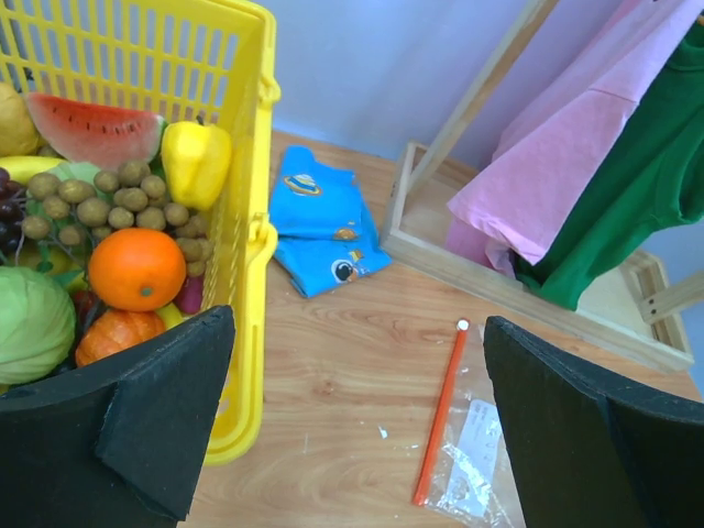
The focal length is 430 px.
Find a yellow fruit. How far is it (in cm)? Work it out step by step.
Location: (20, 138)
Edge pixels: (20, 96), (20, 154)
Size in pixels = 154 - 96 = 58 px
True size: about 6.2 cm
Distance from the camera = focal length * true size / size in pixels = 430 * 6.2 / 58 = 46.0 cm
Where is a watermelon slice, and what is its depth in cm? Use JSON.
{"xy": [106, 136], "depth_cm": 45.9}
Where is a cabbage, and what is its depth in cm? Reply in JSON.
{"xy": [37, 314], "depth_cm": 33.4}
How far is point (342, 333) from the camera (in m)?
0.553
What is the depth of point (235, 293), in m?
0.291
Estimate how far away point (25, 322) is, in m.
0.326
